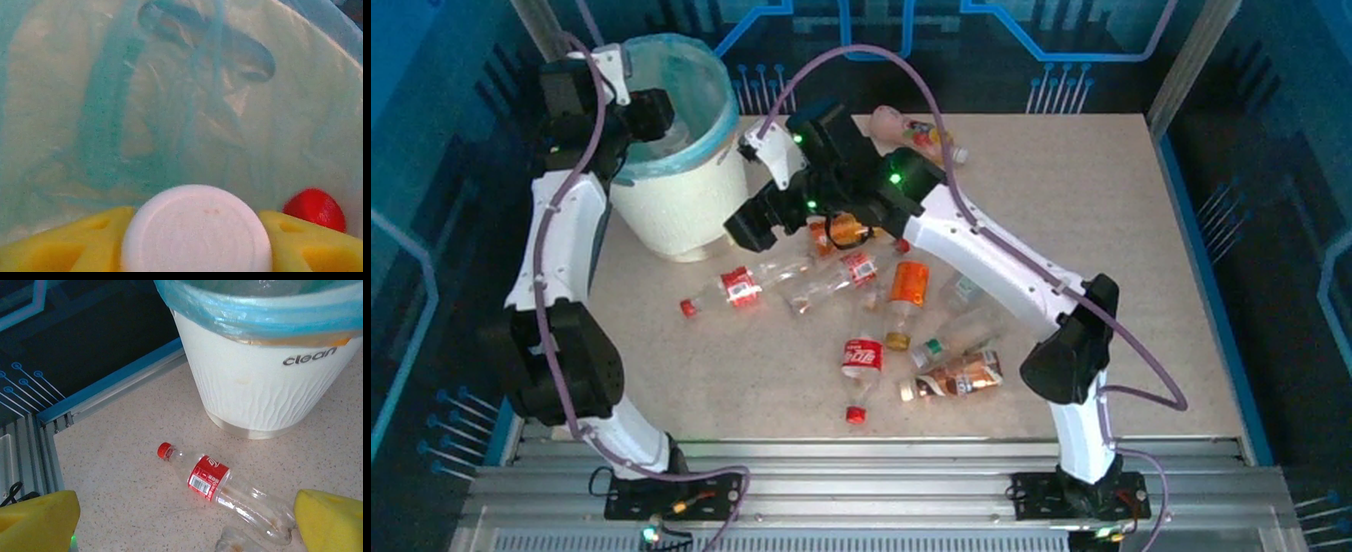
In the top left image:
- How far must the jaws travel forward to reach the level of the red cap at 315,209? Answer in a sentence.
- The gripper's remaining advance to be level with the red cap at 315,209 is 69 mm.
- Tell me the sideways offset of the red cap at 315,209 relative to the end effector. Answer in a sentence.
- Seen from the wrist camera, the red cap at 315,209 is offset from the fingertips by 66 mm right.
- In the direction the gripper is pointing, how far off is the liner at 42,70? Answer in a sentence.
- Looking down the gripper's axis, the fingertips are behind the liner at 42,70 by 119 mm.
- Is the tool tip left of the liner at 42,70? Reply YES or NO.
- NO
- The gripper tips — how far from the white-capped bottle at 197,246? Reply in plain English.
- Straight-line range from the fingertips to the white-capped bottle at 197,246: 24 mm.
